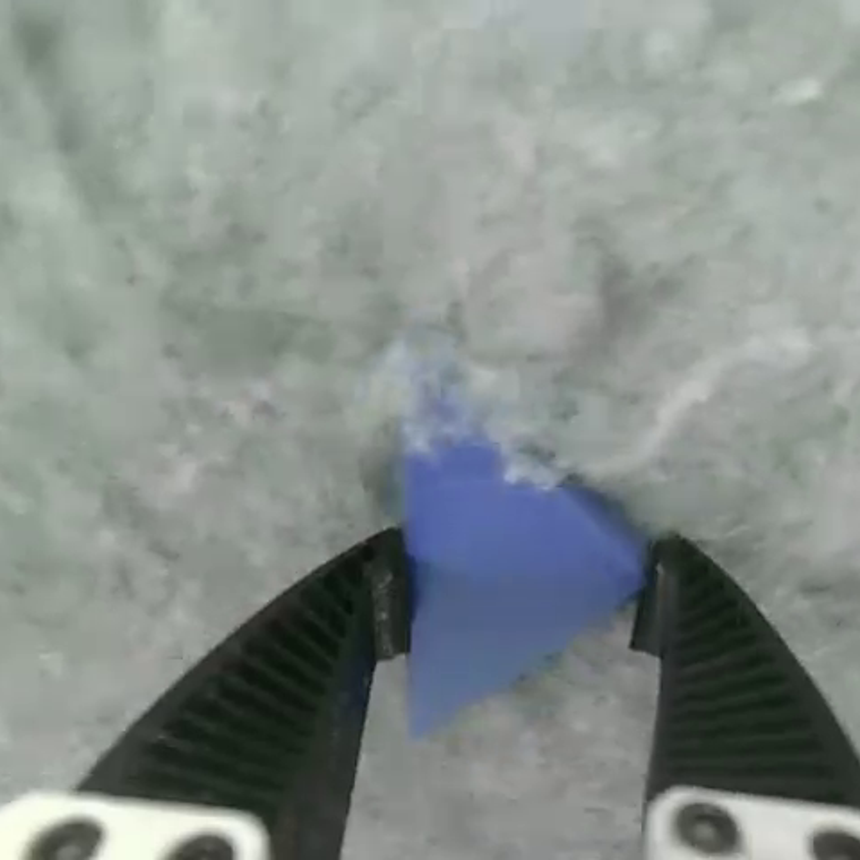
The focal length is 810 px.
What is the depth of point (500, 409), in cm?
10.8
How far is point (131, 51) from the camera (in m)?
0.09
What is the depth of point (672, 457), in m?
0.11
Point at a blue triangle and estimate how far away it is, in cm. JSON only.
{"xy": [524, 565], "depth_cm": 11.5}
